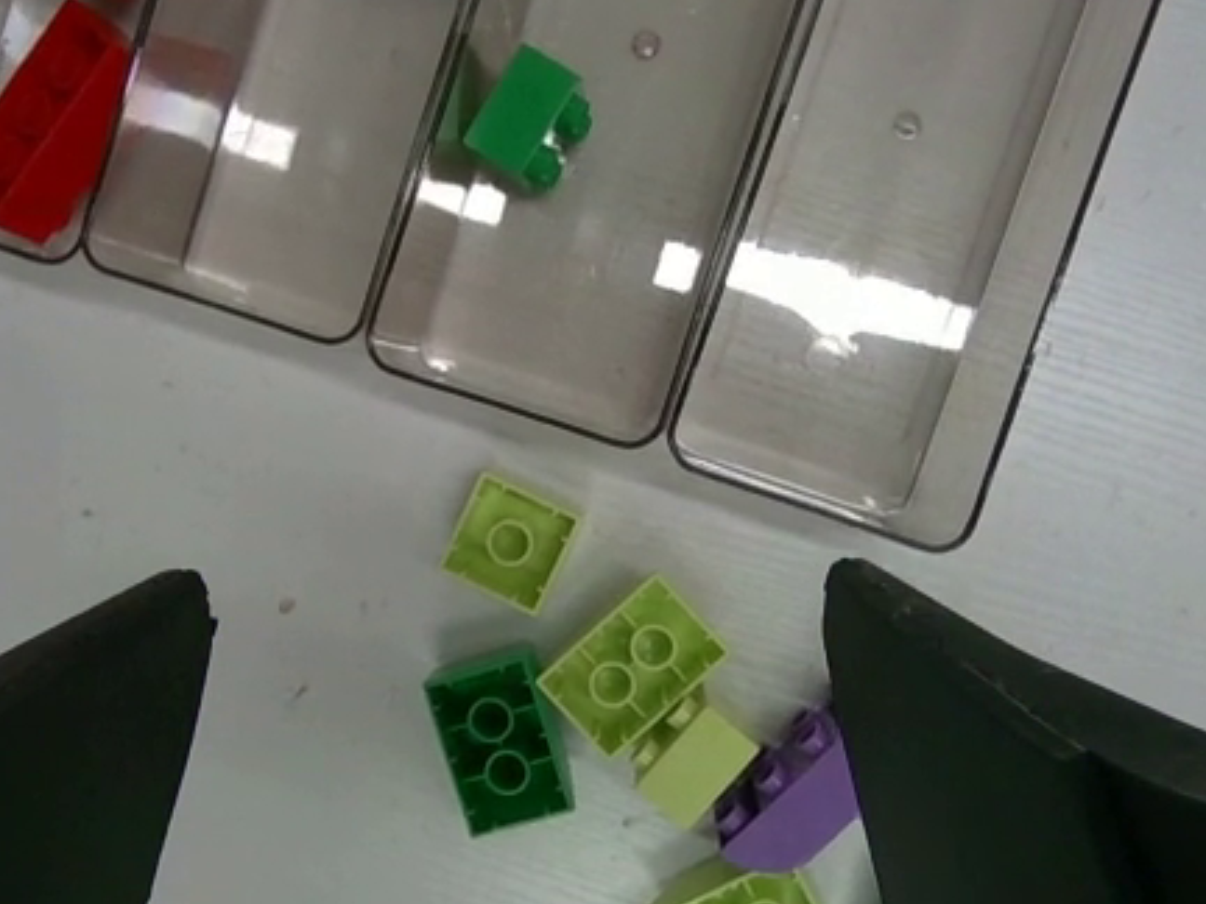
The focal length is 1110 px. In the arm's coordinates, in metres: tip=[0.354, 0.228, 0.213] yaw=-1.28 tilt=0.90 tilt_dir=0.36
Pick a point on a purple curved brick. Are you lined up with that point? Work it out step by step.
Purple curved brick: at (791, 802)
Going straight down, the gripper lands at: (590, 523)
Gap right in the picture ~ 0.056 m
Gap up in the picture ~ -0.076 m
Picture right, in the arm's axes = (cos(yaw), sin(yaw)) = (cos(-1.28), sin(-1.28)) = (0.287, -0.958)
Picture up, in the arm's axes = (-sin(yaw), cos(yaw)) = (0.958, 0.287)
Move = gap right * picture right + gap up * picture up = 0.056 * (0.287, -0.958) + (-0.076) * (0.958, 0.287) = (-0.057, -0.075) m
Goal = tip + move = (0.354, 0.228) + (-0.057, -0.075) = (0.297, 0.153) m
Distance to move = sqrt((-0.057)**2 + (-0.075)**2) = 0.094 m
Lined up (within 0.02 m)? 0.094 >= 0.02, so no
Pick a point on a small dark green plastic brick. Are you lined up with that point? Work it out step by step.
Small dark green plastic brick: at (495, 724)
Going straight down, the gripper lands at: (590, 523)
Gap right in the picture ~ -0.027 m
Gap up in the picture ~ -0.059 m
Picture right, in the arm's axes = (cos(yaw), sin(yaw)) = (cos(-1.28), sin(-1.28)) = (0.287, -0.958)
Picture up, in the arm's axes = (-sin(yaw), cos(yaw)) = (0.958, 0.287)
Move = gap right * picture right + gap up * picture up = -0.027 * (0.287, -0.958) + (-0.059) * (0.958, 0.287) = (-0.064, 0.009) m
Goal = tip + move = (0.354, 0.228) + (-0.064, 0.009) = (0.290, 0.237) m
Distance to move = sqrt((-0.064)**2 + 0.009**2) = 0.065 m
Lined up (within 0.02 m)? 0.065 >= 0.02, so no
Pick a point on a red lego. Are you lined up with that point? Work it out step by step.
Red lego: at (29, 160)
Going straight down, the gripper lands at: (590, 523)
Gap right in the picture ~ -0.154 m
Gap up in the picture ~ 0.105 m
Picture right, in the arm's axes = (cos(yaw), sin(yaw)) = (cos(-1.28), sin(-1.28)) = (0.287, -0.958)
Picture up, in the arm's axes = (-sin(yaw), cos(yaw)) = (0.958, 0.287)
Move = gap right * picture right + gap up * picture up = -0.154 * (0.287, -0.958) + 0.105 * (0.958, 0.287) = (0.056, 0.178) m
Goal = tip + move = (0.354, 0.228) + (0.056, 0.178) = (0.410, 0.406) m
Distance to move = sqrt(0.056**2 + 0.178**2) = 0.187 m
Lined up (within 0.02 m)? 0.187 >= 0.02, so no
